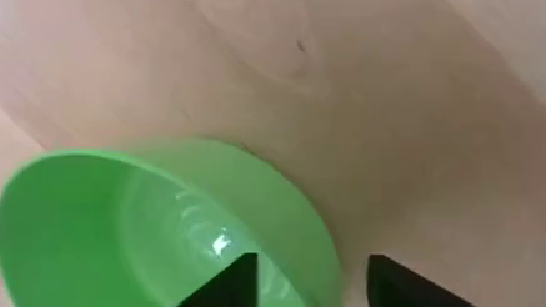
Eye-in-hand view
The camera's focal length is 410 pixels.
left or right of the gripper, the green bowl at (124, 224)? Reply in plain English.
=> In this image, the green bowl at (124, 224) sits on the gripper's left.
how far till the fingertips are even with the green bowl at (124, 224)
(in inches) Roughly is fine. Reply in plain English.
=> Only counting the approach direction, the green bowl at (124, 224) is forward of the fingertip plane by 2 in.
